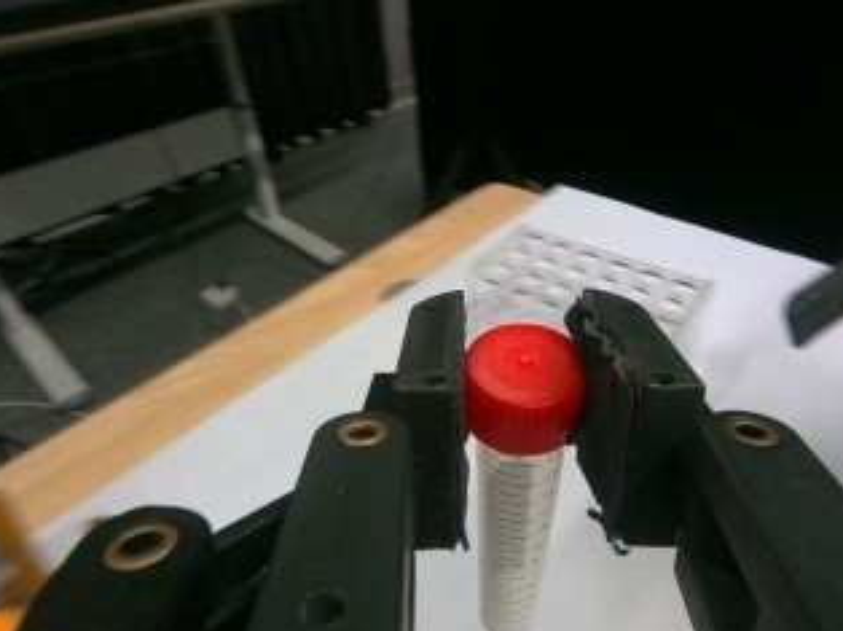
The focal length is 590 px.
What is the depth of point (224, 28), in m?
1.504
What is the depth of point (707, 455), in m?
0.069
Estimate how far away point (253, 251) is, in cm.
179.1
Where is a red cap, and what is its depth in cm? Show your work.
Location: (524, 382)
Endpoints: (524, 326), (524, 455)
Size in the image = 455 - 326 = 129 px
Real size ≈ 2.1 cm
Depth = focal length · real size / size in the image = 590 · 2.1 / 129 = 9.6 cm
